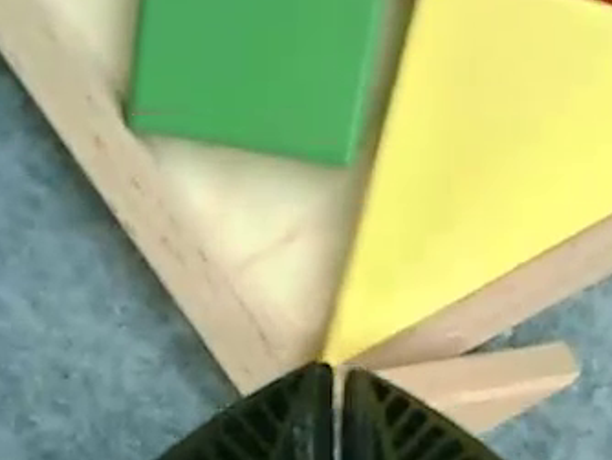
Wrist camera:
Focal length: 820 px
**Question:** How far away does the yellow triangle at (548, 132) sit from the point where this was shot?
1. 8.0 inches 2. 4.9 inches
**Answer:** 2

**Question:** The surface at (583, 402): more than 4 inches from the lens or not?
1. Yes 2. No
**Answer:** 1

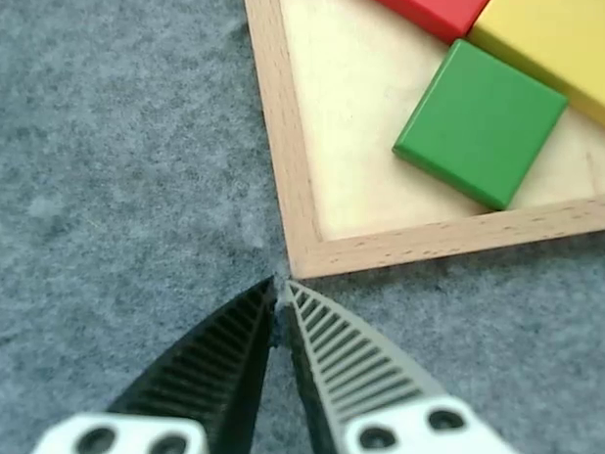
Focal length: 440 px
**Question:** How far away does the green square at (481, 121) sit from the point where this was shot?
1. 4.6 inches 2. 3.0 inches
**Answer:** 1

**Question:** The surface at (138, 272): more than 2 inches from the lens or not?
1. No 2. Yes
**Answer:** 2

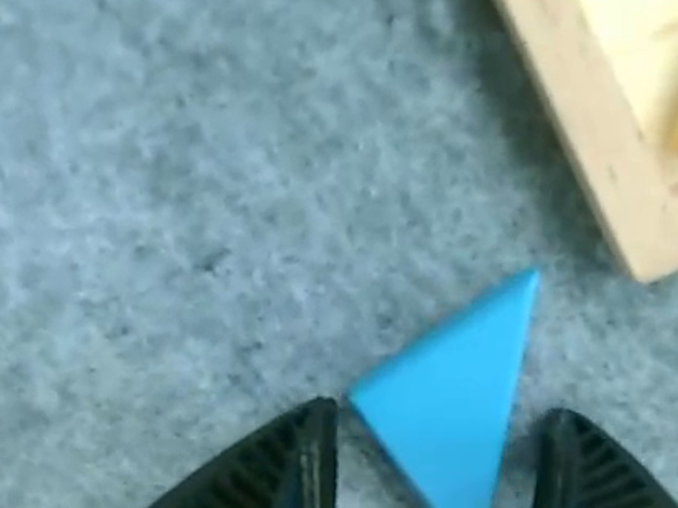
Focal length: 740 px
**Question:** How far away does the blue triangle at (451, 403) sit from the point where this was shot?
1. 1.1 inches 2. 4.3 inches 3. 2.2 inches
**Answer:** 2

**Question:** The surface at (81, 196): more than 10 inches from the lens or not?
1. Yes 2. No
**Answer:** 2

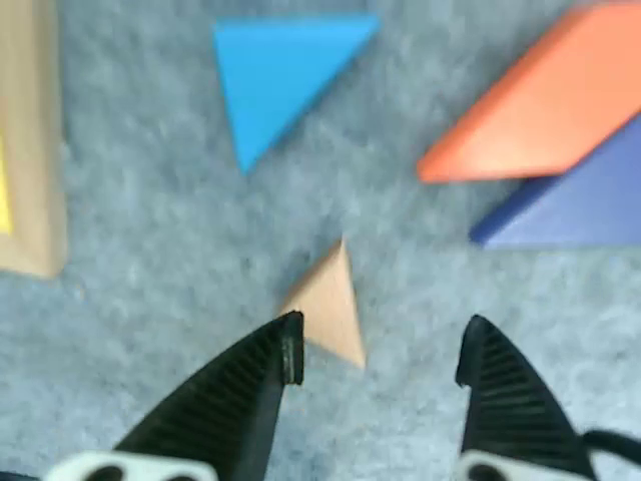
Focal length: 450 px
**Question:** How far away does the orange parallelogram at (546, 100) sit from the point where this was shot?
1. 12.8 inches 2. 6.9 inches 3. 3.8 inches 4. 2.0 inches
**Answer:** 3

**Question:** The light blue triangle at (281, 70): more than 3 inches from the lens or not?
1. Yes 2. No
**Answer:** 1

